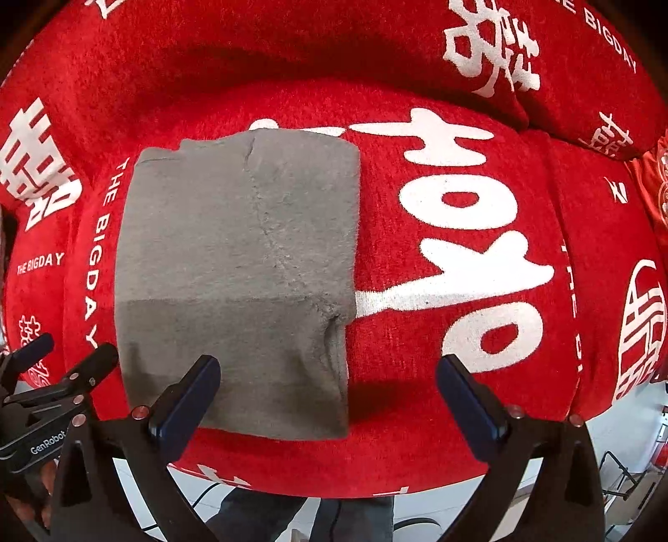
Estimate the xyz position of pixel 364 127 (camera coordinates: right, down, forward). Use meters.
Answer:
(0.040, -0.177, 0.255)

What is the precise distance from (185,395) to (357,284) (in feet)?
0.531

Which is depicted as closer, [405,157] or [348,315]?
[348,315]

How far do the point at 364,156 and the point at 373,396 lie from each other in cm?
23.1

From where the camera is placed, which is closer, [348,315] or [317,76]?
[348,315]

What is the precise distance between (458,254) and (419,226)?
44 millimetres

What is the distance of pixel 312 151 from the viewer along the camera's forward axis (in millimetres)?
201

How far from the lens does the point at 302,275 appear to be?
0.575 feet

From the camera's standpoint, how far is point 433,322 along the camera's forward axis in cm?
20.4

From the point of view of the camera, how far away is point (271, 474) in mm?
206

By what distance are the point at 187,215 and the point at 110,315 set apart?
0.181m

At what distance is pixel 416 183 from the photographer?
9.17 inches

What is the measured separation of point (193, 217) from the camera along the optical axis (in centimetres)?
19.1

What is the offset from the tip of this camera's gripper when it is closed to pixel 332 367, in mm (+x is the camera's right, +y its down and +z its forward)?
(1, 23, 45)

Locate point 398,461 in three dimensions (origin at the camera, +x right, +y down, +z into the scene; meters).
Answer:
(0.065, 0.170, 0.195)

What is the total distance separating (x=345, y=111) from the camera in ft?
0.870

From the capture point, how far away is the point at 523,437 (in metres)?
0.049

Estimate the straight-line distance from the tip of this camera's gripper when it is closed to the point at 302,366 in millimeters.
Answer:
50

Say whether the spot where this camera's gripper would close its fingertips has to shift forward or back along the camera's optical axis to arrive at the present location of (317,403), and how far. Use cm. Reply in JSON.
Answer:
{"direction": "forward", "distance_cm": 3.6}

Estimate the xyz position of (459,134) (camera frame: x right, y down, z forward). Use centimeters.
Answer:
(16.0, -18.3, 25.0)

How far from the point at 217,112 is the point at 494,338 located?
1.415 feet

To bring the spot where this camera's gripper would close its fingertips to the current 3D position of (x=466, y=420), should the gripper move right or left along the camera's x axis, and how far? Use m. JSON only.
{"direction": "right", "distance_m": 0.050}

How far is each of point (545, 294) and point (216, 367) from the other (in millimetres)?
296

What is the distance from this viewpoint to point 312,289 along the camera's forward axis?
6.81 inches

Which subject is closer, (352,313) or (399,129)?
(352,313)
